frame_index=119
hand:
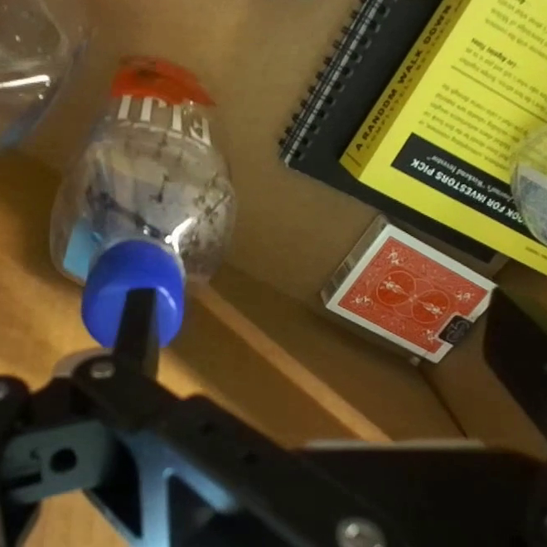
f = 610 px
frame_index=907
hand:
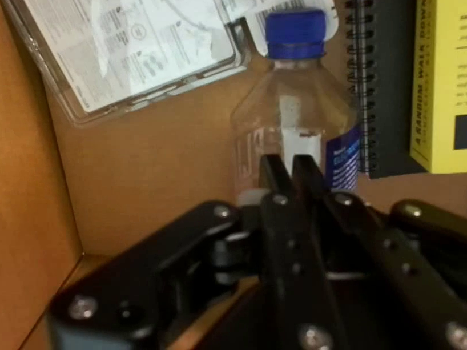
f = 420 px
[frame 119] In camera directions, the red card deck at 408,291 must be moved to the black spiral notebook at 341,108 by 2.0 in left, 4.0 in up and 1.8 in back.
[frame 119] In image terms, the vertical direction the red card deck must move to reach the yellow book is up.
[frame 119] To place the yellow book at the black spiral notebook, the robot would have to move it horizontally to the left in the image.
